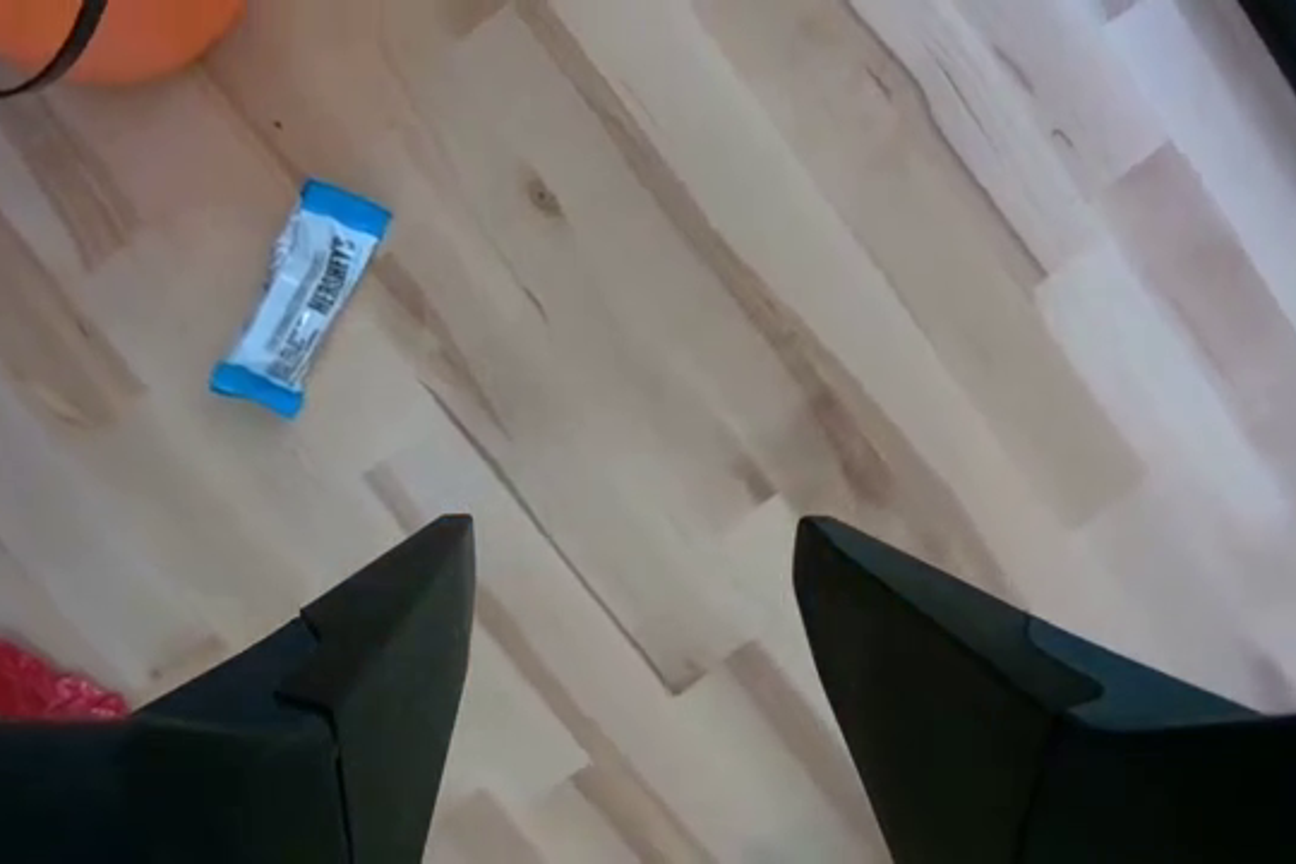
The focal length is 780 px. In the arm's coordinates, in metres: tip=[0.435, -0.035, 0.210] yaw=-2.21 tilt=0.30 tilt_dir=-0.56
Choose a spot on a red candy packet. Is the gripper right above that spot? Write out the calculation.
Red candy packet: at (3, 685)
Where the gripper would land: (622, 441)
Gap right in the picture ~ -0.250 m
Gap up in the picture ~ -0.098 m
Picture right, in the arm's axes = (cos(yaw), sin(yaw)) = (cos(-2.21), sin(-2.21)) = (-0.597, -0.803)
Picture up, in the arm's axes = (-sin(yaw), cos(yaw)) = (0.803, -0.597)
Move = gap right * picture right + gap up * picture up = -0.250 * (-0.597, -0.803) + (-0.098) * (0.803, -0.597) = (0.071, 0.259) m
New position = tip + move = (0.435, -0.035) + (0.071, 0.259) = (0.506, 0.224) m
Distance to move = sqrt(0.071**2 + 0.259**2) = 0.269 m
Lined up (within 0.02 m)? 0.269 >= 0.02, so no
